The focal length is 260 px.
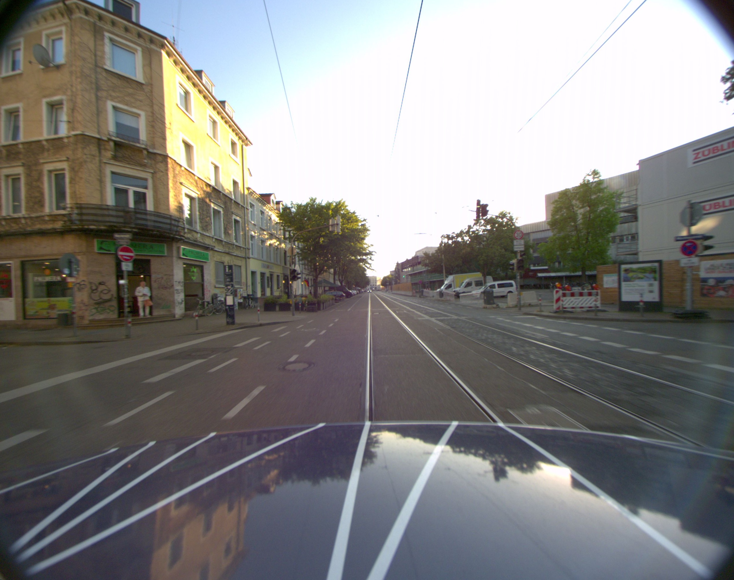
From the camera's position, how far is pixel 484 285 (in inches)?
1170

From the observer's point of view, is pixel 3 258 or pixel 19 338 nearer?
pixel 19 338

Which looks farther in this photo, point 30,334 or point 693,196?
point 693,196

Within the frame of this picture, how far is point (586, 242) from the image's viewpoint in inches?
1347

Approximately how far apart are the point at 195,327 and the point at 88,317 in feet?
14.8

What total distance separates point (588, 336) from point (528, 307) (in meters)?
10.8

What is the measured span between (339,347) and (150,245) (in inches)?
481

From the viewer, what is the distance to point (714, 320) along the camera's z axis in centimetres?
997

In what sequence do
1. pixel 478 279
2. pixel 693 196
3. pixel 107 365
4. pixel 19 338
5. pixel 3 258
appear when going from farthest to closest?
1. pixel 478 279
2. pixel 693 196
3. pixel 3 258
4. pixel 19 338
5. pixel 107 365

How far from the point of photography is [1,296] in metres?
12.6

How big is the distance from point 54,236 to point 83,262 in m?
1.79

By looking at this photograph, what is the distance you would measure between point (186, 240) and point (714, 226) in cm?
2771

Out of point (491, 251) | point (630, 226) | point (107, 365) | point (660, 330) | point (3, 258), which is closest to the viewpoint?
point (107, 365)

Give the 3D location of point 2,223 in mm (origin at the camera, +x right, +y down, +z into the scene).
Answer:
(-17300, -3271, 12186)

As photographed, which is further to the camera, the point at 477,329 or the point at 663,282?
the point at 663,282

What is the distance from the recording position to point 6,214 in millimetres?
12301

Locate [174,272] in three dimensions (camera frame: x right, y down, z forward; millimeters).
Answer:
(-10366, -1078, 13805)

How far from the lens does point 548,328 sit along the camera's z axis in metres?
9.65

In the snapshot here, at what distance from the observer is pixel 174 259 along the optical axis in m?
13.8

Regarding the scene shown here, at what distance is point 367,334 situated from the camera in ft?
30.9

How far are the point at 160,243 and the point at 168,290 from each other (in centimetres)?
245

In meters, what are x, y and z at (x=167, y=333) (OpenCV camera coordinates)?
(-8.64, 1.75, 11.09)

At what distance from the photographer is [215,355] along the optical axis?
695cm
